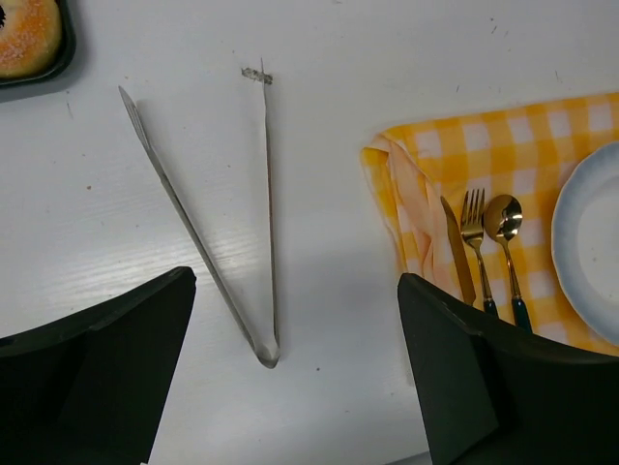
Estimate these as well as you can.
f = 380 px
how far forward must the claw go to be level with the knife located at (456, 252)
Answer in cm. around 14 cm
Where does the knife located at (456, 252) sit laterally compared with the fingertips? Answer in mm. right 147 mm
